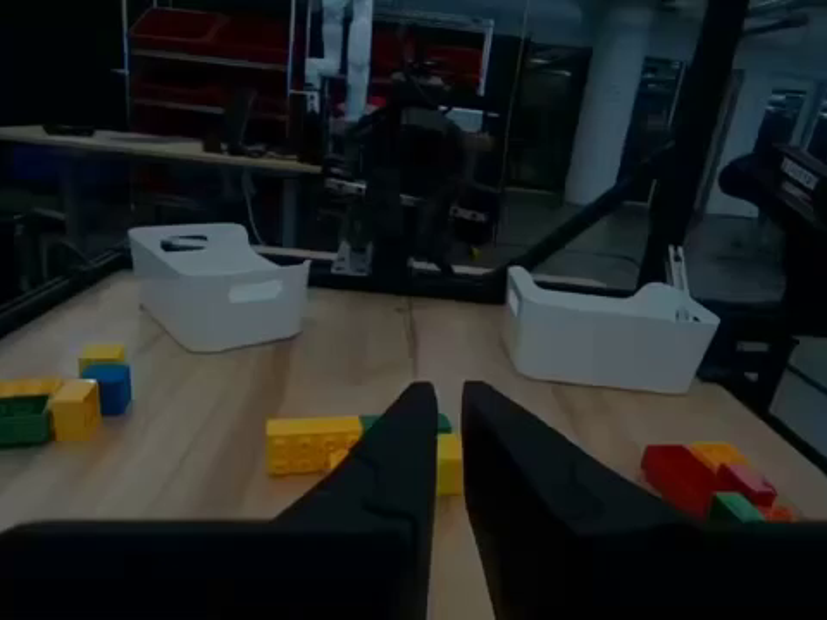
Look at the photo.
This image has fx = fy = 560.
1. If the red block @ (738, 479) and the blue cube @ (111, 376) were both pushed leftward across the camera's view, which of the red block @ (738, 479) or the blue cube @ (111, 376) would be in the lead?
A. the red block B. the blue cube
B
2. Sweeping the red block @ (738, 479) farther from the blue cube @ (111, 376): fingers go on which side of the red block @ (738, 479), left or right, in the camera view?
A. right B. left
B
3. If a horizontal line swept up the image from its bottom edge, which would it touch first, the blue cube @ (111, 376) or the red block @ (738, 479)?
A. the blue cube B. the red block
B
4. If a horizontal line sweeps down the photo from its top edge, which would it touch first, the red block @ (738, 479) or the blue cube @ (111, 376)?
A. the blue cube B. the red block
A
